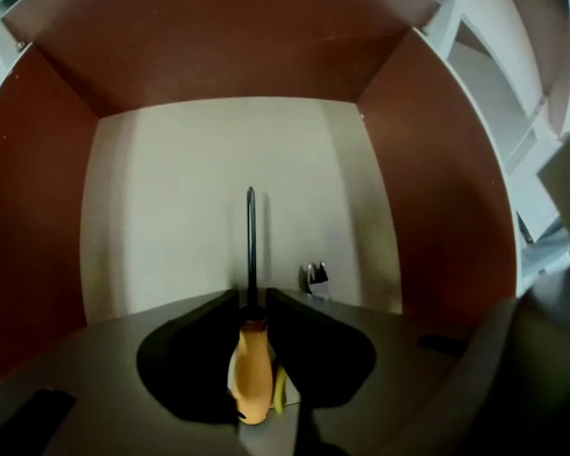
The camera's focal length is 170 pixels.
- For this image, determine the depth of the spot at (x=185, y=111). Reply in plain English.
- Somewhere near 0.113 metres.
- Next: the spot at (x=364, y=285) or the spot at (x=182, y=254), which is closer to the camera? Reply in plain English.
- The spot at (x=182, y=254) is nearer the lens.
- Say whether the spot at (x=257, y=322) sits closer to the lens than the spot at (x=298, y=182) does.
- yes
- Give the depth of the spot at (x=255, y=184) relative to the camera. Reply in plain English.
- Around 0.125 metres.
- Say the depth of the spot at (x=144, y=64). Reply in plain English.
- Roughly 0.067 metres from the viewpoint.
